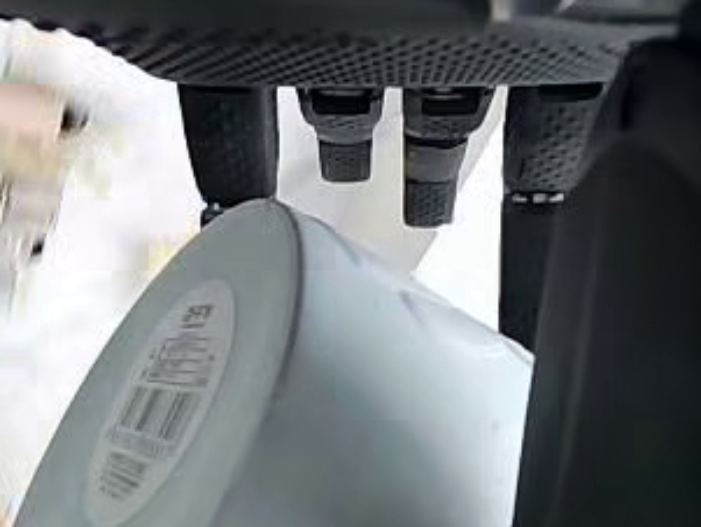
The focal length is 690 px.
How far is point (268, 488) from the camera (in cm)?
7.3
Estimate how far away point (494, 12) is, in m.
0.06
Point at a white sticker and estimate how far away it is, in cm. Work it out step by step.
Position in the image: (166, 397)
Edge pixels: (101, 525), (222, 283)
Size in the image = √((222 - 101)² + (525 - 283)²) = 271 px
Real size ≈ 3.5 cm
Distance from the camera = focal length × real size / size in the image = 690 × 3.5 / 271 = 8.9 cm
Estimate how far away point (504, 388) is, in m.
0.09
